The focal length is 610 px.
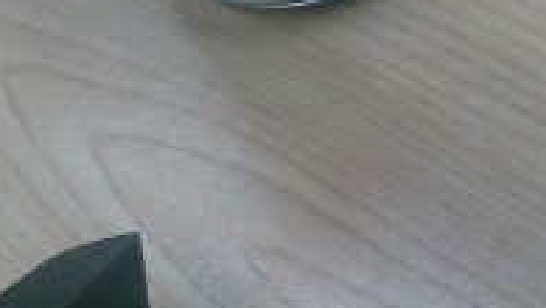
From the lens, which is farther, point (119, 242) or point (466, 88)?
point (466, 88)

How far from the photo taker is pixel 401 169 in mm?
86

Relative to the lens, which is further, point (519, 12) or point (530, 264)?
point (519, 12)

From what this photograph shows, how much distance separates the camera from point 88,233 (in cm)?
8.9

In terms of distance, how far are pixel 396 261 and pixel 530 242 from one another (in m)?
0.018

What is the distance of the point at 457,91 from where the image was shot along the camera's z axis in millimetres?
91

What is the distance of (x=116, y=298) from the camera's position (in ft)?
0.209

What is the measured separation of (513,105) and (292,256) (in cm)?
4.0

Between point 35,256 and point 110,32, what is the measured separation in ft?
0.132

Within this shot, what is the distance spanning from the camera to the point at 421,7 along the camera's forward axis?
0.102m

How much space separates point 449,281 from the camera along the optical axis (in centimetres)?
7.5

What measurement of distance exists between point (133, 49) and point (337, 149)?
39 millimetres

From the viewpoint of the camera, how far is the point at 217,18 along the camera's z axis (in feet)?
0.353

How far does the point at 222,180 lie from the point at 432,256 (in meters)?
0.032

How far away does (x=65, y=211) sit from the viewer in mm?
92

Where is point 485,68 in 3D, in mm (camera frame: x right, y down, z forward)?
(33, -14, 93)

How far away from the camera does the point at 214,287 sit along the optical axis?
0.267ft

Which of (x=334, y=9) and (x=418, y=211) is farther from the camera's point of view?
(x=334, y=9)

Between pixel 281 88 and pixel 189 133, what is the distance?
0.051ft

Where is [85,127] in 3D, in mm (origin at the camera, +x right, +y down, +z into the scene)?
(-28, -4, 100)

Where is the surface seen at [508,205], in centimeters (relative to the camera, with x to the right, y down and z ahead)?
(3.2, 0.7, 8.0)
